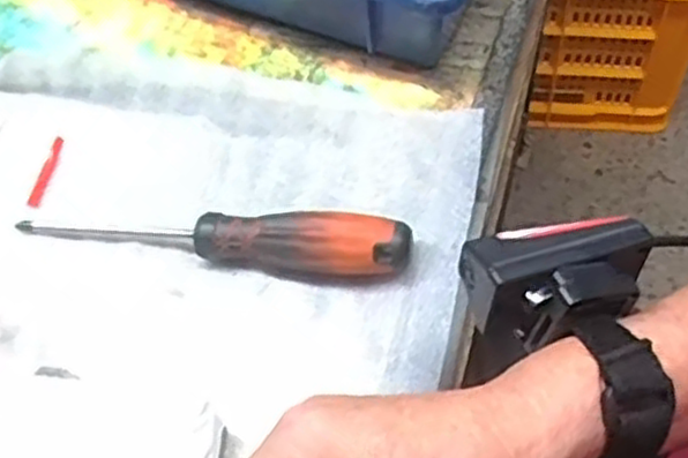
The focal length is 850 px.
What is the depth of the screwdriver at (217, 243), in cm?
43.2
